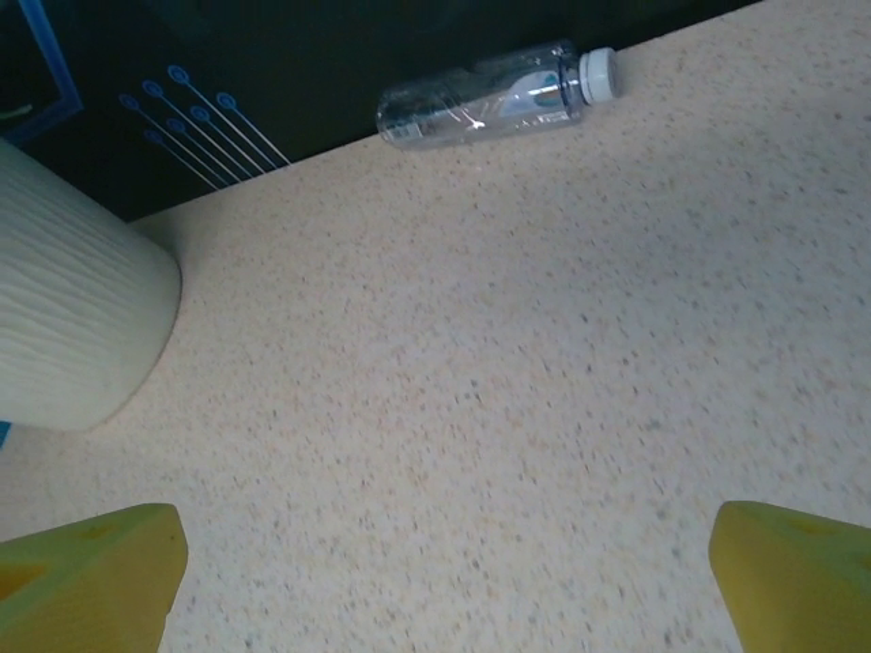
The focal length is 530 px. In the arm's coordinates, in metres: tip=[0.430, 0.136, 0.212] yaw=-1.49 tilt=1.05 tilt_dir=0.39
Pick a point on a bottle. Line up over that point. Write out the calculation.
Bottle: pixel (534, 89)
Spot straight below the gripper: (647, 592)
Gap right in the picture ~ -0.008 m
Gap up in the picture ~ 0.304 m
Picture right, in the arm's axes = (cos(yaw), sin(yaw)) = (cos(-1.49), sin(-1.49)) = (0.081, -0.997)
Picture up, in the arm's axes = (-sin(yaw), cos(yaw)) = (0.997, 0.081)
Move = gap right * picture right + gap up * picture up = -0.008 * (0.081, -0.997) + 0.304 * (0.997, 0.081) = (0.302, 0.033) m
Goal = tip + move = (0.430, 0.136) + (0.302, 0.033) = (0.732, 0.169) m
Length of the move = sqrt(0.302**2 + 0.033**2) = 0.304 m
Lined up before the move (within 0.02 m)? 0.304 >= 0.02, so no
